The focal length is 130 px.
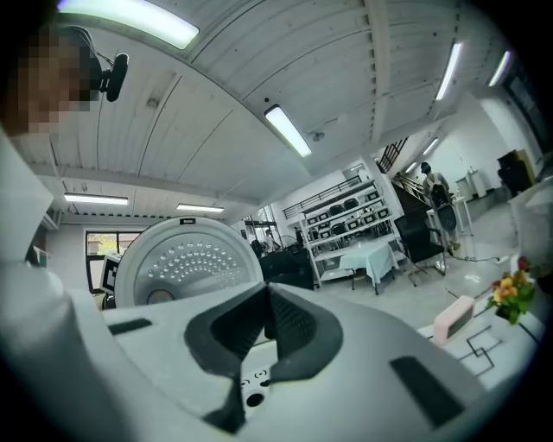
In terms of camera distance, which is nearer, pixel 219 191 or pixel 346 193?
pixel 346 193

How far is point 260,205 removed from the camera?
4253 mm

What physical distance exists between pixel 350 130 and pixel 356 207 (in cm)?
161.8

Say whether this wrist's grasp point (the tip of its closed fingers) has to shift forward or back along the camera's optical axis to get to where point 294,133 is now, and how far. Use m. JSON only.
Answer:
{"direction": "forward", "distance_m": 1.446}

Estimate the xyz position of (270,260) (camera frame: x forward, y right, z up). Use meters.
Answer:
(1.025, 0.010, -0.320)

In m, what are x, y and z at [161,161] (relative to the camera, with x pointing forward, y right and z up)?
(1.625, -1.707, 0.935)

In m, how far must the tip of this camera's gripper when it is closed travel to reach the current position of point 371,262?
2.092

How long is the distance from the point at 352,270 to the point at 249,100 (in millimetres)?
3040

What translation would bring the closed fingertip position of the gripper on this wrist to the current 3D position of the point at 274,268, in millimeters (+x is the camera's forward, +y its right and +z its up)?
(890, 51, -322)

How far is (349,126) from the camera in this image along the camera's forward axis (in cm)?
199.4

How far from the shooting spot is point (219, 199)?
3.134 metres

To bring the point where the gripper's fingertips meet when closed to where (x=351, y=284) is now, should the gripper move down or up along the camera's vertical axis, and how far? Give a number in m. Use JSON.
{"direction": "down", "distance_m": 1.197}

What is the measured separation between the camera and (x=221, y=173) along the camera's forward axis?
246.1 centimetres

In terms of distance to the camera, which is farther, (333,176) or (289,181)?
(333,176)

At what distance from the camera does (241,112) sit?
122.9 centimetres

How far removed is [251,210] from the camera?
4343 millimetres

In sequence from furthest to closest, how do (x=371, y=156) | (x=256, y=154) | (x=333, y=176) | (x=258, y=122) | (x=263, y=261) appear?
(x=333, y=176) > (x=371, y=156) > (x=256, y=154) > (x=258, y=122) > (x=263, y=261)

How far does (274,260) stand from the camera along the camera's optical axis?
101.1cm

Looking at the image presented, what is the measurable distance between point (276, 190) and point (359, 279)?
316.0 cm

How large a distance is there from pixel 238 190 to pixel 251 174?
0.686m

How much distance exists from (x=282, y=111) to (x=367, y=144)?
9.184 ft

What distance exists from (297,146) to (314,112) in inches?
24.84

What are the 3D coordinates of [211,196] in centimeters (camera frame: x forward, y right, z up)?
(291.5, -135.3, 57.2)

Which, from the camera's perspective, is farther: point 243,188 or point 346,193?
point 243,188

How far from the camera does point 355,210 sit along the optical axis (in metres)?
2.510

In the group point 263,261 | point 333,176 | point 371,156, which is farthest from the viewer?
point 333,176

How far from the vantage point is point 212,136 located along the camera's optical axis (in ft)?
5.275
